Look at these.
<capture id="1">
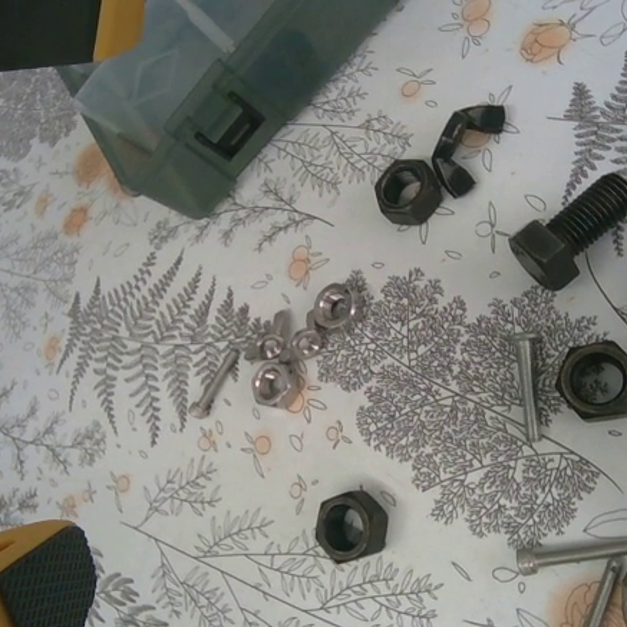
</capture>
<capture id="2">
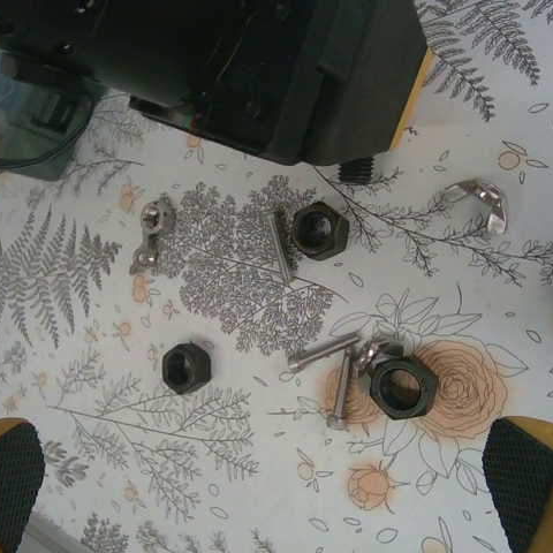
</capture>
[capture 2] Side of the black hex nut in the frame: left.
